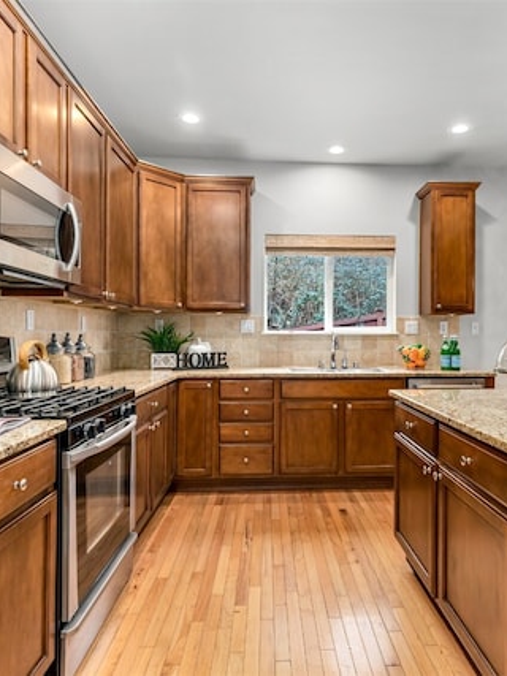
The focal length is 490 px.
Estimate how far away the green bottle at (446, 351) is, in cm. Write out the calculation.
Edge pixels: (445, 336), (445, 370)
Actual span ≈ 29.1 cm
Apparent span = 370 - 336 = 34 px
Distance = focal length · actual span / apparent span = 490 · 29.1 / 34 = 419.4 cm
